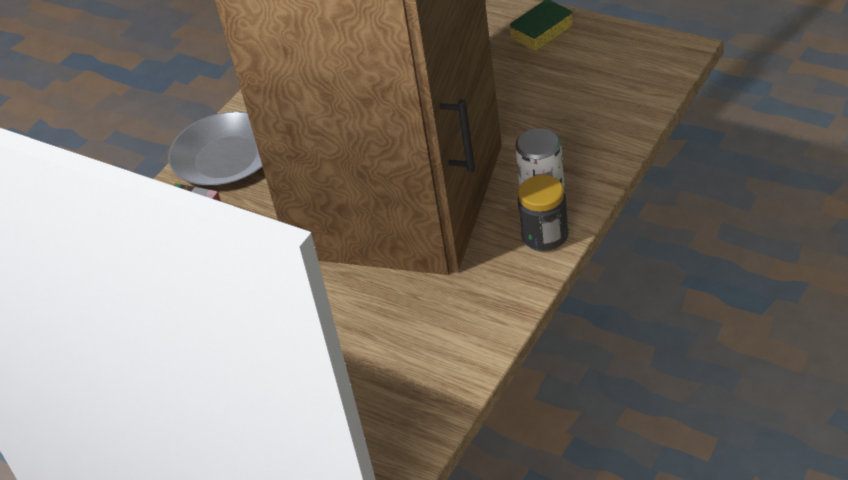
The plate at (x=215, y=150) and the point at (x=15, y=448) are 0.56 metres apart.
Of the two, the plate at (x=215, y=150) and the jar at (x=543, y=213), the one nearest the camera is the jar.
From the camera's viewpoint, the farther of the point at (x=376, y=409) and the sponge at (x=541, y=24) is the sponge at (x=541, y=24).
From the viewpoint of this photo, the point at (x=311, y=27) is 1.69 metres away.
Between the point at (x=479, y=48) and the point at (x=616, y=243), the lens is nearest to the point at (x=479, y=48).
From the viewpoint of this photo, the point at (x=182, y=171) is 2.17 metres away.
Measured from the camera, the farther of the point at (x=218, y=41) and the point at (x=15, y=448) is the point at (x=218, y=41).
